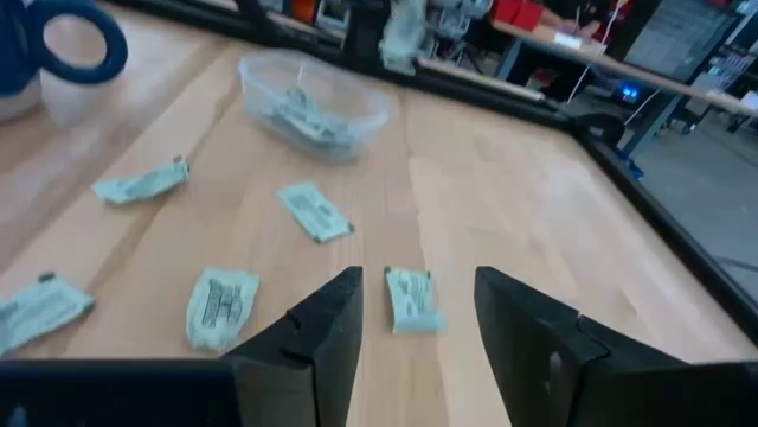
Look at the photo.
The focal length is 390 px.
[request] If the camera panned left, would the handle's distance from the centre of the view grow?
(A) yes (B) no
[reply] B
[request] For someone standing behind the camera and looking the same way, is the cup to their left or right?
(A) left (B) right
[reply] A
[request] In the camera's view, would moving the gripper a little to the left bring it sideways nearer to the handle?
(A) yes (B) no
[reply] A
